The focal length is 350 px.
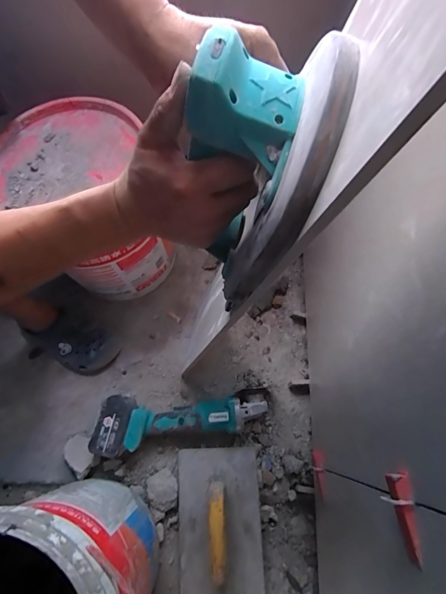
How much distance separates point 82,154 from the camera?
2.108 ft

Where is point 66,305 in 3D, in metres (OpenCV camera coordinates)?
(-0.360, 0.020, 0.799)

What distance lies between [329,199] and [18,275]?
0.840ft

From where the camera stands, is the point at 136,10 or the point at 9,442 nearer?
the point at 136,10

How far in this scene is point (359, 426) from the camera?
1.502ft

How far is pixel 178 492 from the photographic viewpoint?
2.345 feet

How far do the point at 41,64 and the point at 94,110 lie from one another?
0.505 ft

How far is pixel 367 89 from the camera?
0.555 ft

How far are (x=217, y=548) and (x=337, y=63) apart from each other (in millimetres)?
747

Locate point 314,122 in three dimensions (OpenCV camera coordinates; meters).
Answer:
(0.050, -0.094, 0.187)

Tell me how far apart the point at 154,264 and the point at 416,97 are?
2.341 ft

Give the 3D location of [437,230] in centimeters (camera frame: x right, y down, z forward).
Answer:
(18.2, -5.6, 29.4)

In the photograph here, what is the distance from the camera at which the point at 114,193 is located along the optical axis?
0.965ft

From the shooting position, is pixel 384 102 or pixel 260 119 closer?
pixel 384 102

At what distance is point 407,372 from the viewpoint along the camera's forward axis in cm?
34.6

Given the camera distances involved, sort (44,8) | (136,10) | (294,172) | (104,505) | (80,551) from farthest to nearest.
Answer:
(44,8) → (104,505) → (80,551) → (136,10) → (294,172)

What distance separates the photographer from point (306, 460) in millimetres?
726

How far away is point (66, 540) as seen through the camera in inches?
16.72

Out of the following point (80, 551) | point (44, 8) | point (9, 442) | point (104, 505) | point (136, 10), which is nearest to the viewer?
point (136, 10)

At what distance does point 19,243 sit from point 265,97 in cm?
22.2

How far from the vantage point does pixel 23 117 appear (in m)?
0.671

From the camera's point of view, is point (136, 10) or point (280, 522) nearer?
point (136, 10)

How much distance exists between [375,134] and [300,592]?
2.738ft
